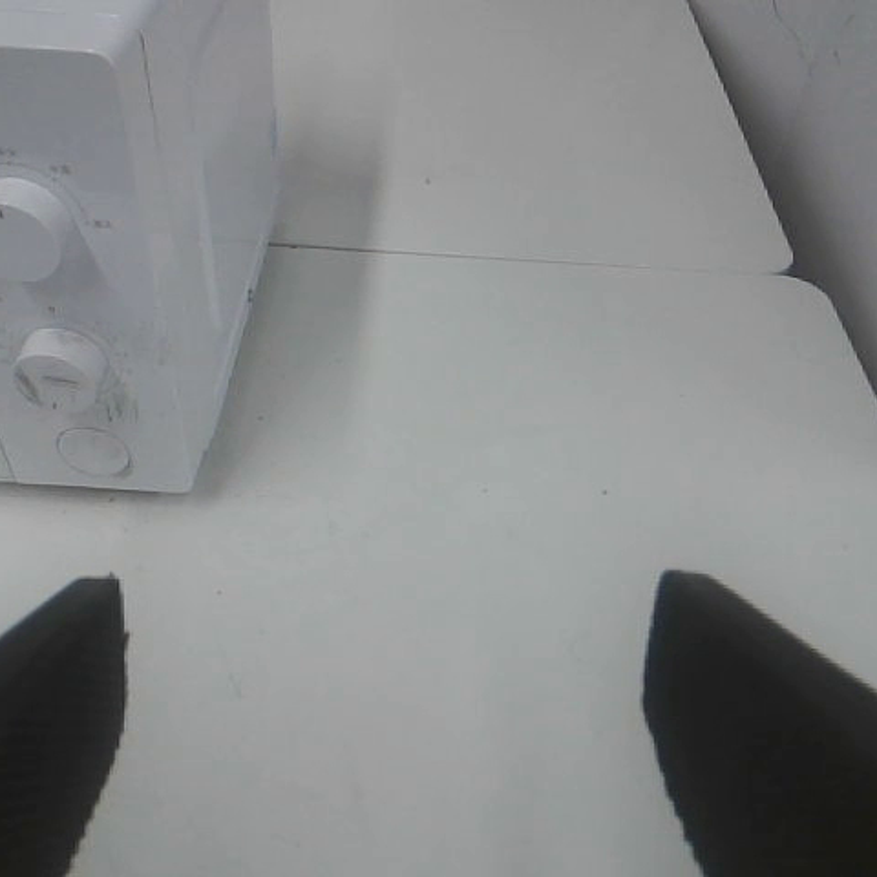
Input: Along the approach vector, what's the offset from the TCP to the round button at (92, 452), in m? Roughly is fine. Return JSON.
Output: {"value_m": 0.32}
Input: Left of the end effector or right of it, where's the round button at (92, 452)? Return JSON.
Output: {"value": "left"}
